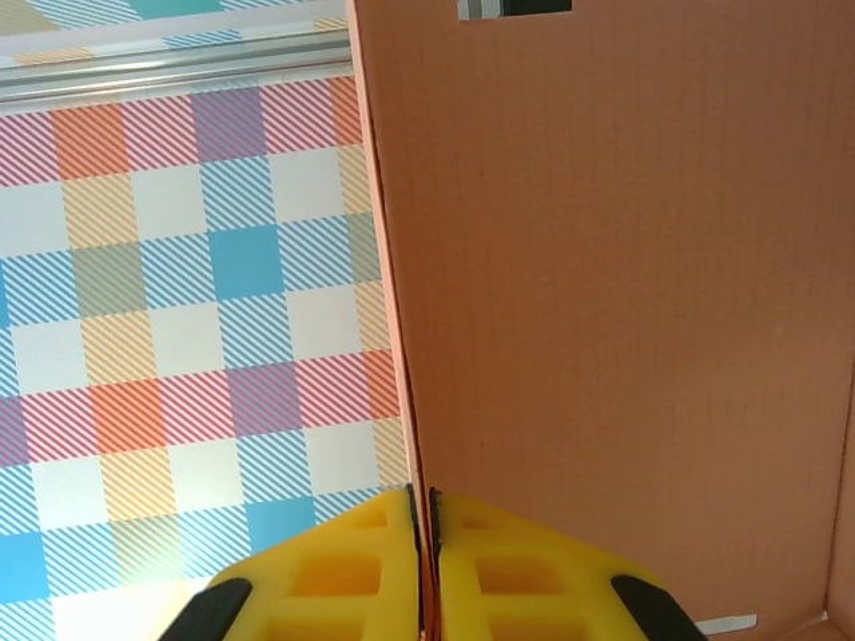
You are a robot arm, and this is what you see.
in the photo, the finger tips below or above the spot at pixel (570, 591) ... Above
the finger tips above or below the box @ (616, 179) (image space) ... Below
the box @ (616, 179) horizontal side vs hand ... Right
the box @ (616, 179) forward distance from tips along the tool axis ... 4.4 cm
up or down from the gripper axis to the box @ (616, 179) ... Up
